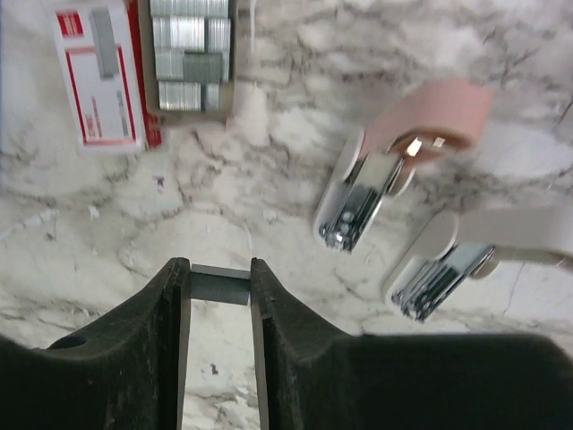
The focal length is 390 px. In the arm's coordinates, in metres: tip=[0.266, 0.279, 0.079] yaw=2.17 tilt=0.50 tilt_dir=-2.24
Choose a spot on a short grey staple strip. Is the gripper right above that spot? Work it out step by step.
Short grey staple strip: at (220, 288)
Going straight down, the gripper lands at: (244, 205)
Gap right in the picture ≈ -0.002 m
Gap up in the picture ≈ -0.016 m
Picture right, in the arm's axes = (cos(yaw), sin(yaw)) = (cos(2.17), sin(2.17)) = (-0.564, 0.826)
Picture up, in the arm's axes = (-sin(yaw), cos(yaw)) = (-0.826, -0.564)
Move = gap right × picture right + gap up × picture up = -0.002 × (-0.564, 0.826) + (-0.016) × (-0.826, -0.564) = (0.014, 0.007) m
New position = tip + move = (0.266, 0.279) + (0.014, 0.007) = (0.280, 0.286) m
Length of the move = √(0.014² + 0.007²) = 0.016 m
Lined up (within 0.02 m)? 0.016 < 0.02, so yes
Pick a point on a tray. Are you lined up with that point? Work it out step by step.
Tray: at (190, 54)
Going straight down, the gripper lands at: (244, 205)
Gap right in the picture ≈ -0.021 m
Gap up in the picture ≈ 0.075 m
Picture right, in the arm's axes = (cos(yaw), sin(yaw)) = (cos(2.17), sin(2.17)) = (-0.564, 0.826)
Picture up, in the arm's axes = (-sin(yaw), cos(yaw)) = (-0.826, -0.564)
Move = gap right × picture right + gap up × picture up = -0.021 × (-0.564, 0.826) + 0.075 × (-0.826, -0.564) = (-0.050, -0.060) m
New position = tip + move = (0.266, 0.279) + (-0.050, -0.060) = (0.216, 0.219) m
Length of the move = √((-0.050)² + (-0.060)²) = 0.078 m
Lined up (within 0.02 m)? 0.078 ≥ 0.02, so no
